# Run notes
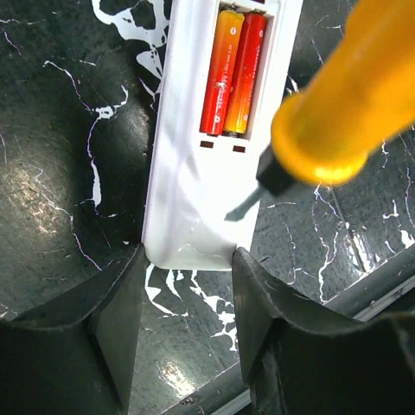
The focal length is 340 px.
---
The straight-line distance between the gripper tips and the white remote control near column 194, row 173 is 3.7 cm.
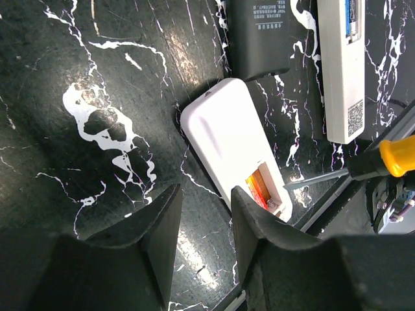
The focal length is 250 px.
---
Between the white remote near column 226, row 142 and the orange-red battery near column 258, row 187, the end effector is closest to the white remote.
